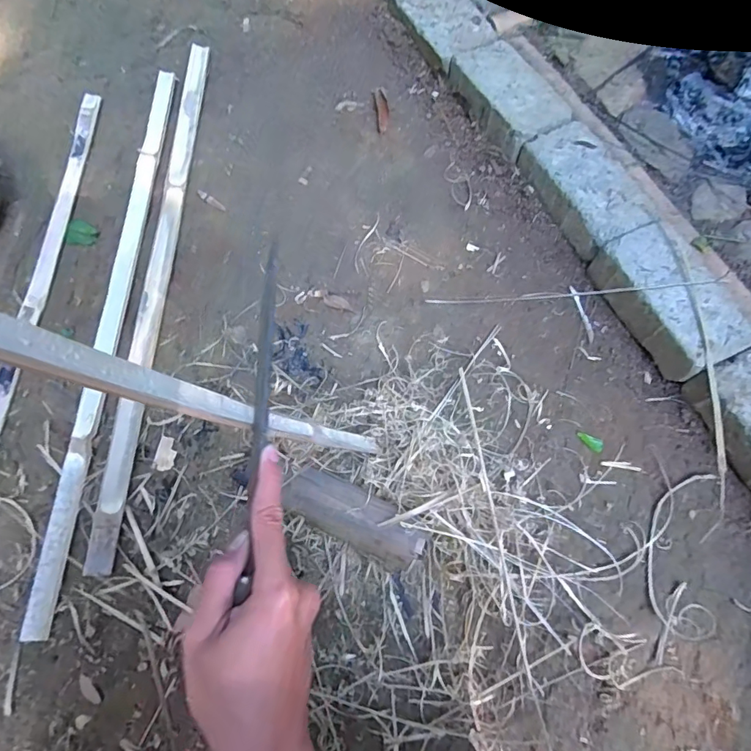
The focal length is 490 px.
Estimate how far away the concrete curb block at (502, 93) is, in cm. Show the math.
Edge pixels: (471, 50), (539, 135)
True size ≈ 18.0 cm
Apparent size = √((539 − 471)² + (135 − 50)²) = 109 px
Depth = focal length × true size ÷ apparent size = 490 × 18.0 ÷ 109 = 80.9 cm
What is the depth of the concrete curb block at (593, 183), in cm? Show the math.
Edge pixels: (546, 132), (618, 238)
True size ≈ 19.5 cm
Apparent size = √((618 − 546)² + (238 − 132)²) = 128 px
Depth = focal length × true size ÷ apparent size = 490 × 19.5 ÷ 128 = 74.6 cm
